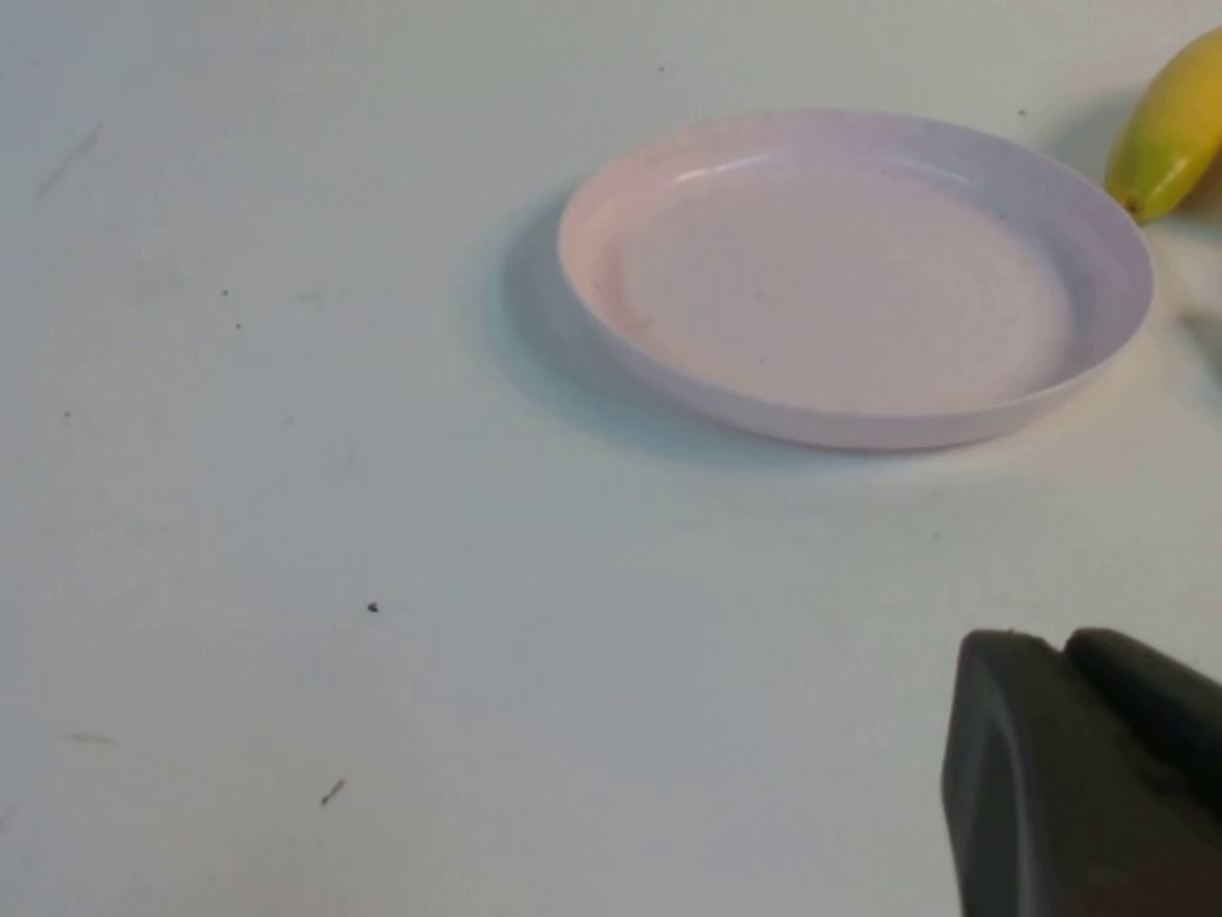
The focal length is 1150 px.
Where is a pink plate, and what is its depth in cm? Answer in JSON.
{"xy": [825, 277], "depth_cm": 38.4}
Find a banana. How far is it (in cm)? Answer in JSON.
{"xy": [1169, 142], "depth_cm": 39.3}
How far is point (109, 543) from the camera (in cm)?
30.3
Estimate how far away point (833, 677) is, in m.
0.266
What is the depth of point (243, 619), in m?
0.282
